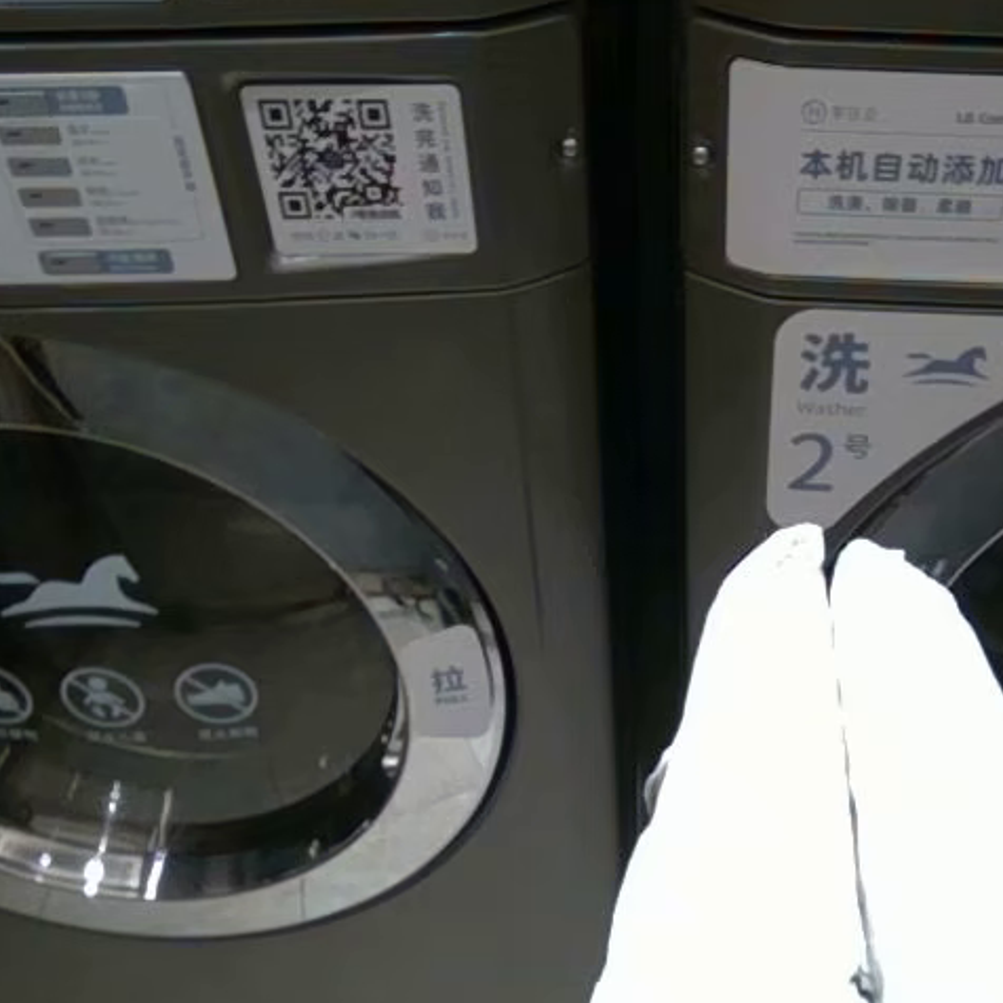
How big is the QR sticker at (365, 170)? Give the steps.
Physical span ≈ 9.8 cm
Edges: (259, 172), (465, 169)
Apparent span = √((465 − 259)² + (172 − 169)²) = 206 px
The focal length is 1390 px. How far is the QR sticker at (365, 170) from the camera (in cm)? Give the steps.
Depth = focal length × physical span ÷ apparent span = 1390 × 9.8 ÷ 206 = 66.1 cm
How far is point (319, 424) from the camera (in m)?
0.773
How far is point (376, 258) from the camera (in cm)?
70.0
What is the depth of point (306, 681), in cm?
93.5
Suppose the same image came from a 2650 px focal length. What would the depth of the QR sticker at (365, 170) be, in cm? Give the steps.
Depth = focal length × physical span ÷ apparent span = 2650 × 9.8 ÷ 206 = 126.1 cm
